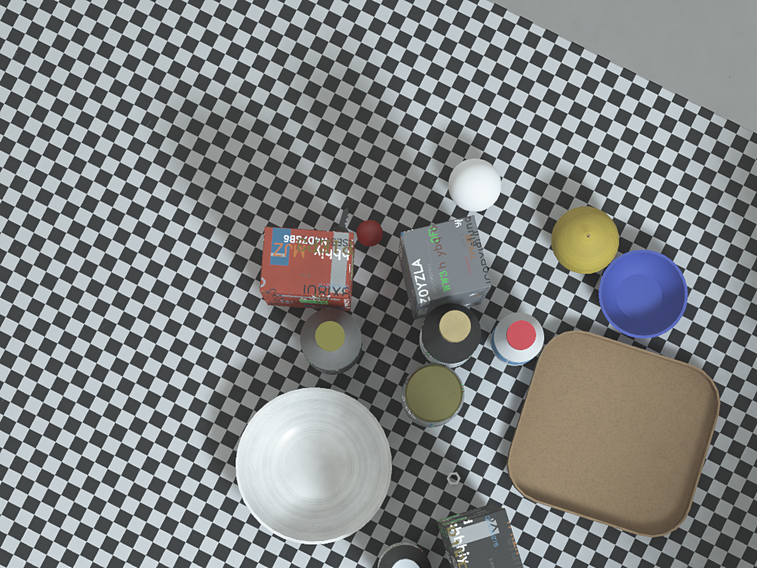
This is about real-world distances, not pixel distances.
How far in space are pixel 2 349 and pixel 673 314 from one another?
72.1 centimetres

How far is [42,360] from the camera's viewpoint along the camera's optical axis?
7.211 feet

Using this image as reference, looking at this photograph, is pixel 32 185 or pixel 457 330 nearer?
pixel 457 330

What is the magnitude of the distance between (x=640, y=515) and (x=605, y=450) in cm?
7.8

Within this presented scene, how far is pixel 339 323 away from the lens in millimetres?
2082

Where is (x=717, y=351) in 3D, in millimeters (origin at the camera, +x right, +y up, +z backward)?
(365, -73, -2201)

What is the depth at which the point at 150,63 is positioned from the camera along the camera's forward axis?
2.229 meters

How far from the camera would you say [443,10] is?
223.6 centimetres

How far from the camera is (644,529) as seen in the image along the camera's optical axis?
218.0cm

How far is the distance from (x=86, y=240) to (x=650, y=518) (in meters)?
0.675

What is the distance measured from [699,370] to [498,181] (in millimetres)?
294

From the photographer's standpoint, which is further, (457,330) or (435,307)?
(435,307)

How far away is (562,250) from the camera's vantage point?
7.076 feet

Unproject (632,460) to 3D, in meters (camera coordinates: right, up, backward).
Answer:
(0.272, -0.188, -2.187)

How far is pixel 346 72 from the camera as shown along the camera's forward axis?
7.313 ft

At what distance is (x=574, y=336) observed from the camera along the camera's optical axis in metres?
2.199

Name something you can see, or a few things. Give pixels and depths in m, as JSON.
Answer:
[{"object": "tray", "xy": [613, 433], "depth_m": 2.189}, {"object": "ball", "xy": [369, 233], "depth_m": 2.183}]

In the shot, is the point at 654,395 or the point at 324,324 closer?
the point at 324,324
